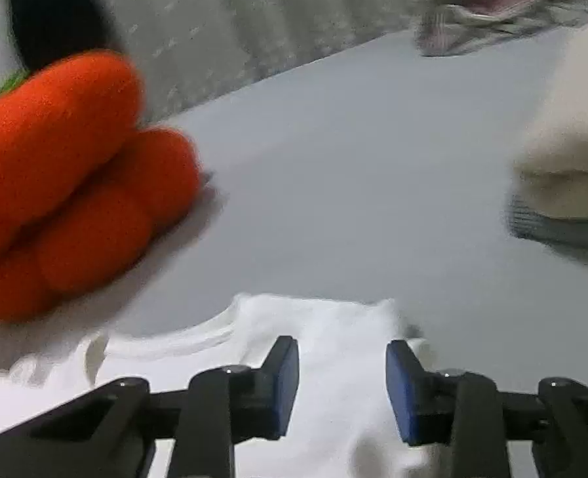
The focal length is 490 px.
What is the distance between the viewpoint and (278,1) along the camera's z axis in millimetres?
2100

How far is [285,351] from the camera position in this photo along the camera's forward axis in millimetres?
118

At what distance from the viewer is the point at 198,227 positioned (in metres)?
0.507

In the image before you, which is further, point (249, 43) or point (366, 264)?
point (249, 43)

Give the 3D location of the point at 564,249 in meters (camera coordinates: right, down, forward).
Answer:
(0.146, 0.006, 0.238)

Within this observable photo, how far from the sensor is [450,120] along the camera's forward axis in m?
0.476

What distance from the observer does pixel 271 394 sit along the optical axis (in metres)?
0.098

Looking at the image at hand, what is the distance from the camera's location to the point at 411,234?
321 mm

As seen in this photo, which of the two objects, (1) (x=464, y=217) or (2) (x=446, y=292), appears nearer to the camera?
(2) (x=446, y=292)

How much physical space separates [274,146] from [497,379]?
51.0 cm

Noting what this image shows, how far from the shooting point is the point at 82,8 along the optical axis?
2183mm

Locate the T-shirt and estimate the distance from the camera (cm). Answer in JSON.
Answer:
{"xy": [335, 341], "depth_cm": 22.8}

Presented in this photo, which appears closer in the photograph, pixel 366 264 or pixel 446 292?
pixel 446 292

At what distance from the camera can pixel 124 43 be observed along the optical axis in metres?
2.392

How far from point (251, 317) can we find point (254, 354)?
0.081 ft

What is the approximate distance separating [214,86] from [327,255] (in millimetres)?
2237

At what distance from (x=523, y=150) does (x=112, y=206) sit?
0.389 m

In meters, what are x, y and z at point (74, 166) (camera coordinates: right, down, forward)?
(-0.206, -0.067, 0.424)
